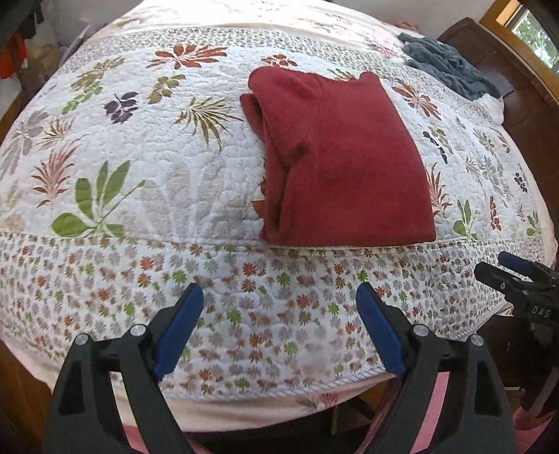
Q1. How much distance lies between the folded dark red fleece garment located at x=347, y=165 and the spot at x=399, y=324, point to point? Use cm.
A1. 18.0 centimeters

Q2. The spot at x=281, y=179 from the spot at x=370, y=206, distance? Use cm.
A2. 10.1 centimeters

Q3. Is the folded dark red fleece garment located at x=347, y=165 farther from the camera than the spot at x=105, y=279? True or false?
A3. True

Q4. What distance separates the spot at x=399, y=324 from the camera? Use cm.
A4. 8.1 centimeters

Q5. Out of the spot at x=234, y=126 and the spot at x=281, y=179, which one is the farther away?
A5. The spot at x=234, y=126

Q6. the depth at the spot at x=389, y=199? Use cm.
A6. 23.2 centimeters

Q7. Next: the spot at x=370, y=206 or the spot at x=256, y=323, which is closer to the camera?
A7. The spot at x=256, y=323

